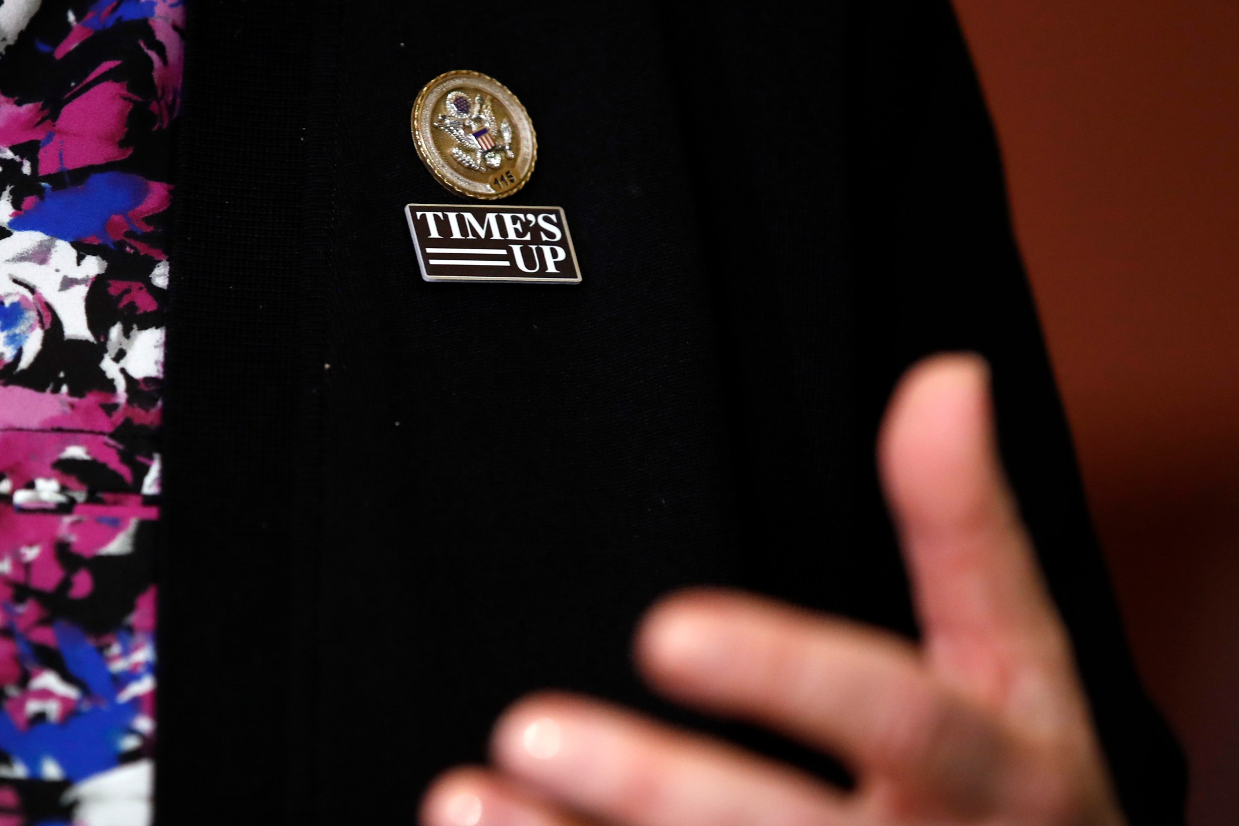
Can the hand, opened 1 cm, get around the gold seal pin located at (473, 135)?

No.

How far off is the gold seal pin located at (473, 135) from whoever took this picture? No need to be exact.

19 cm.

